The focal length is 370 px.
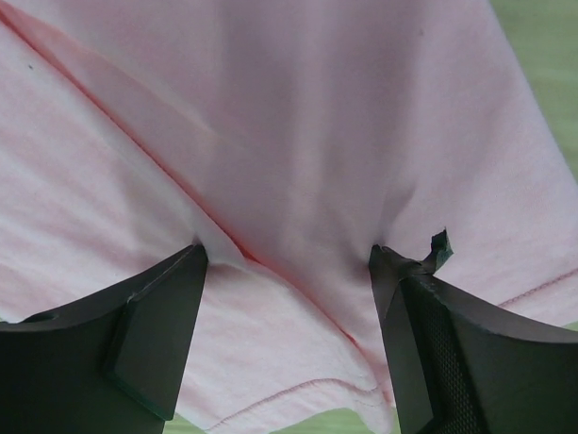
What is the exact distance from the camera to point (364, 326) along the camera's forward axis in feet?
0.549

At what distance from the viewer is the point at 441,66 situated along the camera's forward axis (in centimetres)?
11.1

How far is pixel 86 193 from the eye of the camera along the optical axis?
0.137 metres

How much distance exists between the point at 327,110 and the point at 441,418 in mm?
91

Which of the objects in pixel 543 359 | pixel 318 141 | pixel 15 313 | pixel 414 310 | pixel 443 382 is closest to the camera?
pixel 543 359

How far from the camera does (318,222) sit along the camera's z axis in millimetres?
141

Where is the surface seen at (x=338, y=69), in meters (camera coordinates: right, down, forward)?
(0.015, -0.045, 0.113)

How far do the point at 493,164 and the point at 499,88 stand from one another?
0.027 m

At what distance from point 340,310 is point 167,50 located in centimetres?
12.1

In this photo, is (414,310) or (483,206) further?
(483,206)

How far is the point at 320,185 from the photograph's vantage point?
13.3 centimetres

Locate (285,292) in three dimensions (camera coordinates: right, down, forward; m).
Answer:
(-0.002, 0.031, 0.154)

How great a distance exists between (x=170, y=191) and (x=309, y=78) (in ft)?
0.206

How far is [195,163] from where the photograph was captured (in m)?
0.131

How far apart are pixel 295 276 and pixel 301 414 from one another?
95 millimetres

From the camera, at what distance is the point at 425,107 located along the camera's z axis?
11.7 centimetres

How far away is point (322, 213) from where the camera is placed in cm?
13.9

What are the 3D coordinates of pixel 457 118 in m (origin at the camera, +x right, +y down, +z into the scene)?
(0.055, -0.032, 0.120)

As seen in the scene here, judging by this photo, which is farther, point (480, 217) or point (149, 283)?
point (480, 217)

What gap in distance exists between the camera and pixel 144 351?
0.093m

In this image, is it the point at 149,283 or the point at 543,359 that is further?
the point at 149,283

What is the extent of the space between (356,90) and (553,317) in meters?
0.137

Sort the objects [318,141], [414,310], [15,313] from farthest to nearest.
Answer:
[15,313] → [318,141] → [414,310]
